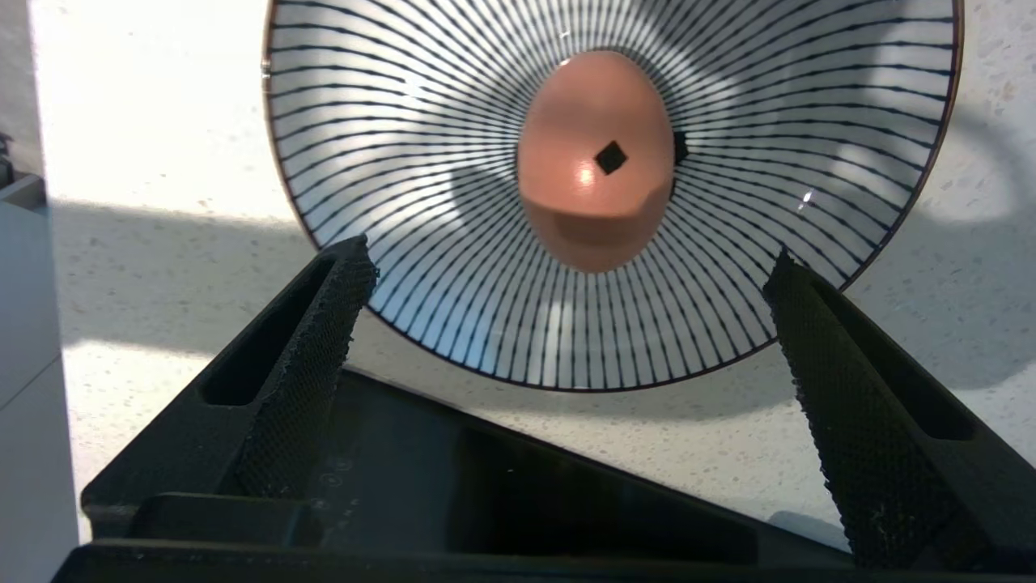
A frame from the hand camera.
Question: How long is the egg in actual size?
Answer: about 0.058m

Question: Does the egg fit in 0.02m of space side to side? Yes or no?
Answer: no

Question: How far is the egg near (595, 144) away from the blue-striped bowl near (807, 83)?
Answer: about 0.069m

